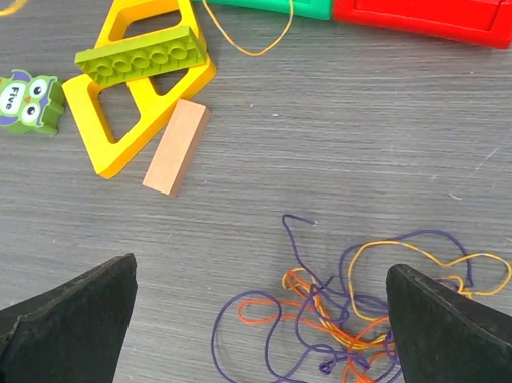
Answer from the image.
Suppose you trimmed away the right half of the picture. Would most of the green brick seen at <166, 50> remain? yes
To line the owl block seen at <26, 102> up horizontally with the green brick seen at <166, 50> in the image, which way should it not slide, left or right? left
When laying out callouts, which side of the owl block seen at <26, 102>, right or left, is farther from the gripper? left
